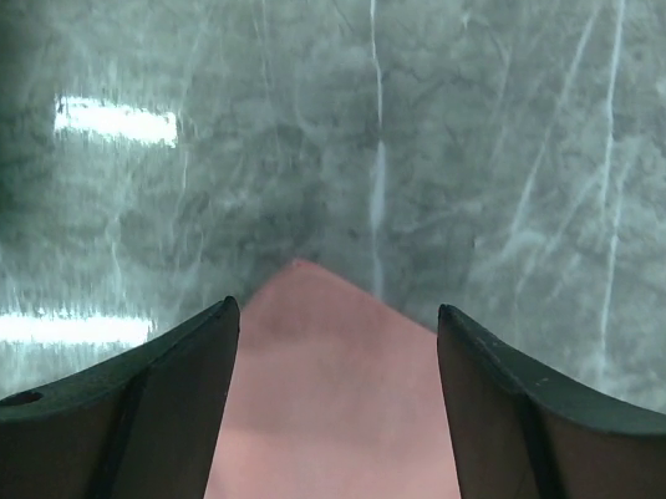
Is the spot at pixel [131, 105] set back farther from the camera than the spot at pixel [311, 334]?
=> Nope.
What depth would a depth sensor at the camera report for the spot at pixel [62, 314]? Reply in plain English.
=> The spot at pixel [62, 314] sits about 16.6 cm away.
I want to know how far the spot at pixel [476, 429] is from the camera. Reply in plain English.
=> It's about 10.0 cm away.
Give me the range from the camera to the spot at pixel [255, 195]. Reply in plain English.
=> That's 17.0 cm.
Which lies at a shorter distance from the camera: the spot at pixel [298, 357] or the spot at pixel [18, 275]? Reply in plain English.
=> It looks like the spot at pixel [18, 275] is nearer.
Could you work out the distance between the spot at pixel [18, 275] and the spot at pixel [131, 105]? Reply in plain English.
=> Around 6.6 cm, point to point.
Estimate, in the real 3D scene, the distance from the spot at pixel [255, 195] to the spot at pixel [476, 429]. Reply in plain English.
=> ~10.6 cm
